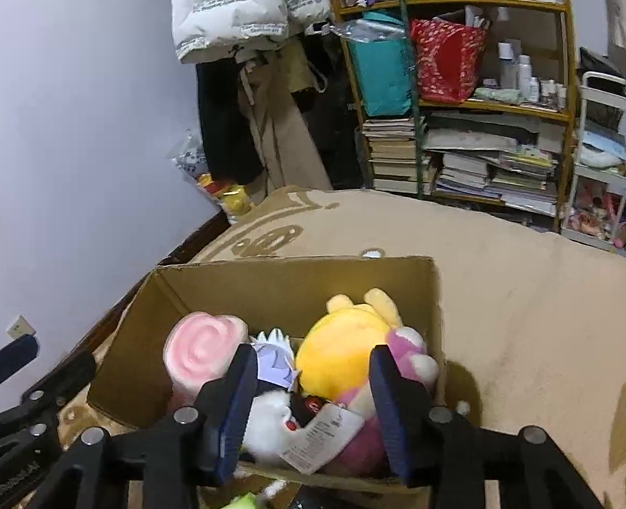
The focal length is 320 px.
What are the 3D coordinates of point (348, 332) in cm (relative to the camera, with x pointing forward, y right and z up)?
(21.8, 2.4, -5.3)

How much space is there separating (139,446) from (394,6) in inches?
39.62

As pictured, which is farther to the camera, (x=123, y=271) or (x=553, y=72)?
(x=123, y=271)

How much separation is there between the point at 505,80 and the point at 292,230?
0.812 m

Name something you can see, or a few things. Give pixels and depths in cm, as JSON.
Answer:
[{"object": "yellow plush", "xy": [347, 348], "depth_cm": 21.6}, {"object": "white fluffy plush", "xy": [266, 423], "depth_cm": 19.3}, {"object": "pink swirl roll plush", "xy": [204, 350], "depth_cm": 23.8}, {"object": "paper tag", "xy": [319, 439], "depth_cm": 17.5}, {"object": "open cardboard box", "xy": [292, 279], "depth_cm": 24.6}]

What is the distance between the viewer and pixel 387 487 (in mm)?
120

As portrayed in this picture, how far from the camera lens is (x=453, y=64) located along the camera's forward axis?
0.726m

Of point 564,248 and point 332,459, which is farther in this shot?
point 564,248

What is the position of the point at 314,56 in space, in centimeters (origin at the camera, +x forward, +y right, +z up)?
(97.2, 0.5, 68.3)

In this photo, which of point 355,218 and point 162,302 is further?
point 355,218

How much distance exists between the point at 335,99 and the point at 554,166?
2.507 ft

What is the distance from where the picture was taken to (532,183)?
83.9 centimetres

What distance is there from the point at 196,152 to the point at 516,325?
1.080 metres

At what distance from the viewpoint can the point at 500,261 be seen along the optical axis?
0.334 meters

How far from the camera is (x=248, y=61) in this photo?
845 millimetres

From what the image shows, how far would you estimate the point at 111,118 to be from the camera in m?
0.869

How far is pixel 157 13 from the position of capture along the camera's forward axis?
84.6 cm

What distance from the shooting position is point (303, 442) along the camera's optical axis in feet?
0.586
